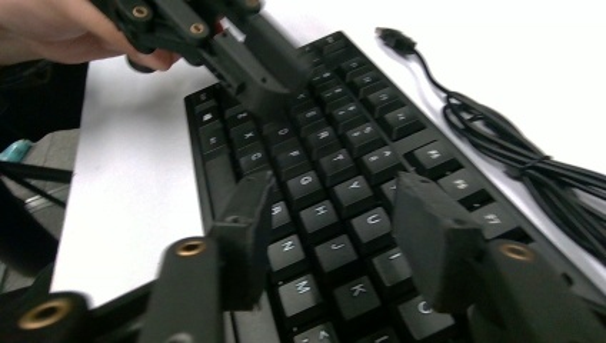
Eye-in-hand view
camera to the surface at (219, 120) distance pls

I'd estimate 20 centimetres.

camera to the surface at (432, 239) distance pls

I'd estimate 7 centimetres.

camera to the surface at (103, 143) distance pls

I'd estimate 24 centimetres.

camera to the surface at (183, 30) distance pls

I'd estimate 14 centimetres.

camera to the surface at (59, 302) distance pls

I'd estimate 5 centimetres.

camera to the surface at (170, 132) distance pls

I'd estimate 23 centimetres.

